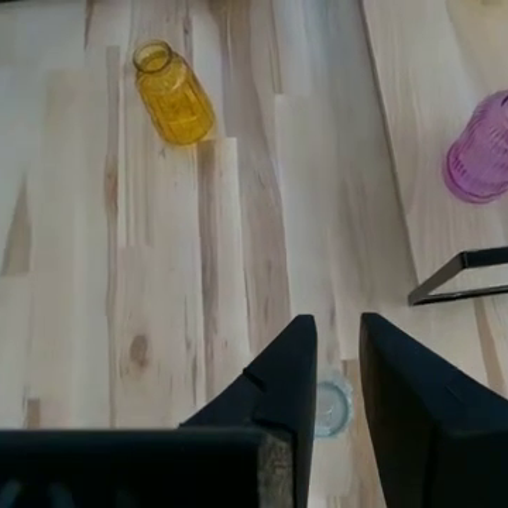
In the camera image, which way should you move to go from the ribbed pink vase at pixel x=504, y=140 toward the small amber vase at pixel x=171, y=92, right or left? left
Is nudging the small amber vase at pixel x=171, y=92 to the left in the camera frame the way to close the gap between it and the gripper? no
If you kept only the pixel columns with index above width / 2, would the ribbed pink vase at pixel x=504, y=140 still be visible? yes
